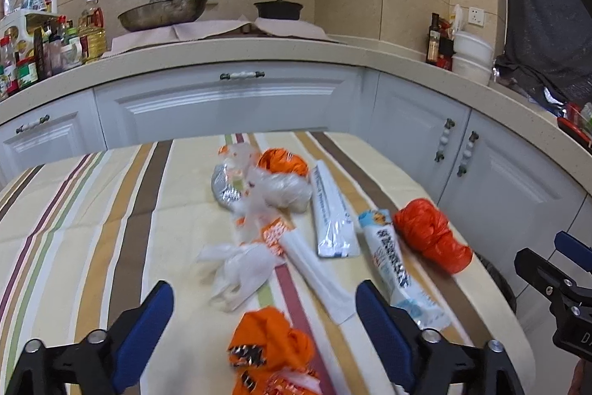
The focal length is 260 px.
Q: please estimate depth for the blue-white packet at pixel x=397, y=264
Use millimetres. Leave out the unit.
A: 178
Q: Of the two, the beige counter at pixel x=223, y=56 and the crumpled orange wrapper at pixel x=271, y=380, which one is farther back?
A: beige counter
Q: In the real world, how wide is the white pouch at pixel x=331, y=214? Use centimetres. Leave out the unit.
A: 3.6
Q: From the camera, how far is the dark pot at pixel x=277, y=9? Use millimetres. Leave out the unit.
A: 694
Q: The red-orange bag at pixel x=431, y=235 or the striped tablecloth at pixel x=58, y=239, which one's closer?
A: red-orange bag
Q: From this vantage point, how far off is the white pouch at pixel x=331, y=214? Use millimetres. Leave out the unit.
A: 239
